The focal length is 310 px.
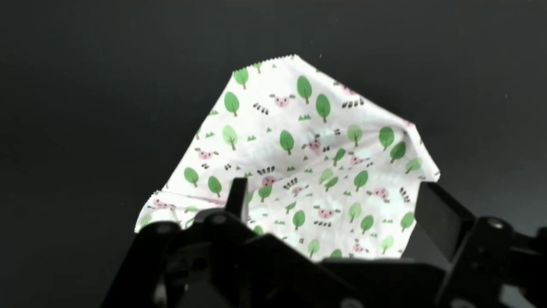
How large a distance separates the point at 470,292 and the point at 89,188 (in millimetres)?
325

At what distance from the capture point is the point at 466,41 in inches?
9.66

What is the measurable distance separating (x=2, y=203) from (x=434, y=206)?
386mm

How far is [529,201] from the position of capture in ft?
0.976

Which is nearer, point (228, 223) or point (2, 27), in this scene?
point (228, 223)

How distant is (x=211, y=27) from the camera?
9.71 inches

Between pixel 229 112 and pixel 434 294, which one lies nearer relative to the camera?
pixel 434 294

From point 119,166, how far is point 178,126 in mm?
72

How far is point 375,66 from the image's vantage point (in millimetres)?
254

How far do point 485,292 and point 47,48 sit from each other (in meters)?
0.319

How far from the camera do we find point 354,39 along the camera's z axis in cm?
24.7

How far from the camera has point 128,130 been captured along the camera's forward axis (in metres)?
0.282

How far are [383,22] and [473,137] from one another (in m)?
0.131

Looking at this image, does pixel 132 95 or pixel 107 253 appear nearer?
pixel 132 95

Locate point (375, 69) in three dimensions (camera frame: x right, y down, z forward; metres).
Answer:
(0.082, -0.070, 0.255)

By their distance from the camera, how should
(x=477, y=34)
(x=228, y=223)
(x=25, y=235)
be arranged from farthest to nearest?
1. (x=25, y=235)
2. (x=477, y=34)
3. (x=228, y=223)

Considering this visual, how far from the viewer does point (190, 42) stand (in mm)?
252

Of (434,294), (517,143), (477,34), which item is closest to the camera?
(434,294)

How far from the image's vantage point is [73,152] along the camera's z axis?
0.954 feet

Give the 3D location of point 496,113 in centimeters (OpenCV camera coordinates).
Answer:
(18.9, -3.6, 26.7)

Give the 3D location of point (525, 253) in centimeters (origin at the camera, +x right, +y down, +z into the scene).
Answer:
(8.8, 3.5, 11.1)

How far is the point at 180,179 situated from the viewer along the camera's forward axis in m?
0.290

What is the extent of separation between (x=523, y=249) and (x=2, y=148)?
0.385 metres
